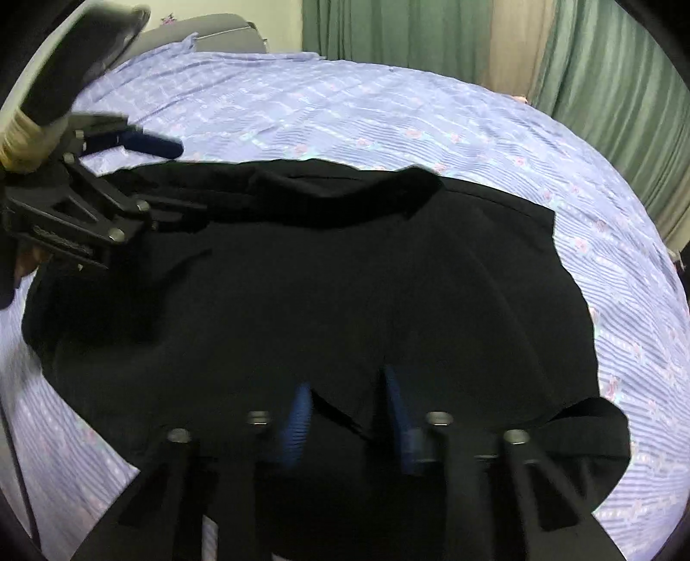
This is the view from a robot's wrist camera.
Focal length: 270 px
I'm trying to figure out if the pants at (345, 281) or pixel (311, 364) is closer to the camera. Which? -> Pixel (311, 364), it seems.
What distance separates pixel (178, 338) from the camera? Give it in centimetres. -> The depth is 11.8 centimetres.
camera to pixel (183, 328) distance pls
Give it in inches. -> About 4.8 inches.
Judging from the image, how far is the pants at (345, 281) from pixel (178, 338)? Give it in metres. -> Just about 0.096 metres.
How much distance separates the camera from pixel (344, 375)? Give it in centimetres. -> Looks like 11.1 centimetres.
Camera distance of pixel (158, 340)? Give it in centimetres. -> Looks like 11.8 centimetres.
